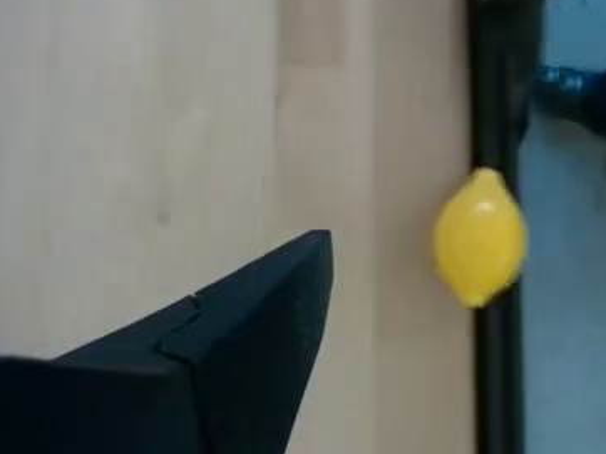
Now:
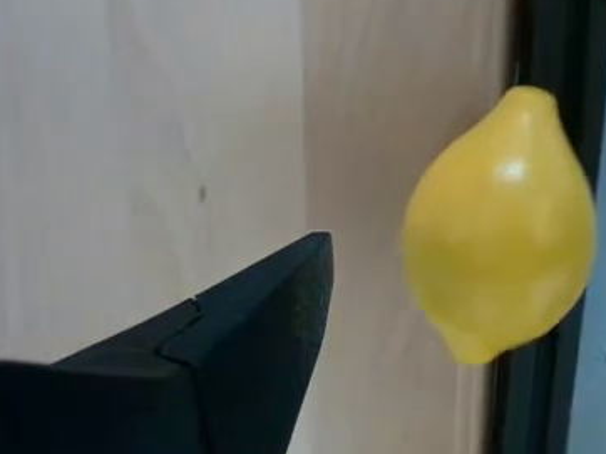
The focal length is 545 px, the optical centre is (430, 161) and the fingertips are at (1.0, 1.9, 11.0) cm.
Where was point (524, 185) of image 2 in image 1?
[492, 213]
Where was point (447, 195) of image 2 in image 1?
[453, 219]
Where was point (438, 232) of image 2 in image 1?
[450, 236]
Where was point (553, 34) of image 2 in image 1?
[493, 151]
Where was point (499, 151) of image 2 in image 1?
[478, 196]
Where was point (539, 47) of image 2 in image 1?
[487, 158]
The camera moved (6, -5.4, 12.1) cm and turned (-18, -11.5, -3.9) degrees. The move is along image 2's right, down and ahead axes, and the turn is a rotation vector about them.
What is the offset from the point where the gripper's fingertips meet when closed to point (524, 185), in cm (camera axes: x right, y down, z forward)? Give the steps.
Same point in image 1: (492, 213)
Lens distortion: small
Corrected for the turn = (492, 213) rotated by (18, 11.5, 3.9) degrees = (612, 46)
Disparity in y = 46 - 185 = -139 px
Pixels from centre = 46 - 161 = -115 px
Depth = (focal length * move down - pixels from centre * move ahead) / disparity = (545 * (-5.4) - (-115) * 12.1) / (-139) = (-2943 - (-1391.5)) / (-139) = -1551.5 / (-139) = 11.2 cm
Right of the camera = (x - centre x) * depth / focal length = (524 - 430) * 11.2 / 545 = 1.9 cm
Down from the camera = (y - centre y) * depth / focal length = (185 - 161) * 11.2 / 545 = 0.5 cm
From the fingertips = (right, down, depth) - fingertips = (1.9, 0.5, 11.2) - (1.0, 1.9, 11.0) = (0.9, -1.4, 0.2) cm
Between the fingers? maybe
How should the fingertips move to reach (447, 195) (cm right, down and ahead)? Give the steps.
Same point in image 1: (453, 219)
Lens distortion: small
Corrected for the turn = (453, 219) rotated by (18, 11.5, 3.9) degrees = (569, 50)
Disparity in y = 50 - 195 = -145 px
Pixels from centre = 50 - 161 = -111 px
Depth = (focal length * move down - pixels from centre * move ahead) / disparity = (545 * (-5.4) - (-111) * 12.1) / (-145) = (-2943 - (-1343.1)) / (-145) = -1599.9 / (-145) = 11.0 cm
Right of the camera = (x - centre x) * depth / focal length = (447 - 430) * 11.0 / 545 = 0.3 cm
Down from the camera = (y - centre y) * depth / focal length = (195 - 161) * 11.0 / 545 = 0.7 cm
From the fingertips = (right, down, depth) - fingertips = (0.3, 0.7, 11.0) - (1.0, 1.9, 11.0) = (-0.7, -1.2, 0.0) cm
Between the fingers? maybe
